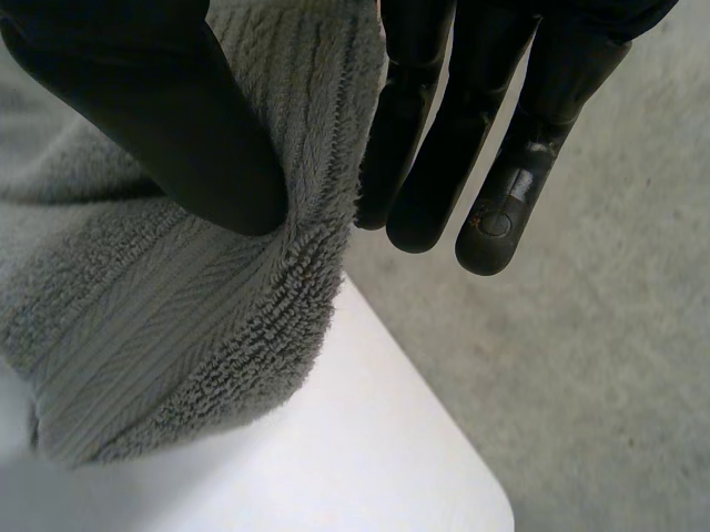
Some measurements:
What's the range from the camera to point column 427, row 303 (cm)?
73.0
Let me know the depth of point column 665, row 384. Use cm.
61.8
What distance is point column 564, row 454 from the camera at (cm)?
68.0
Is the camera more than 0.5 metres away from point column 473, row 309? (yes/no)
yes
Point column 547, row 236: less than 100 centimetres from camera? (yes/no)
yes
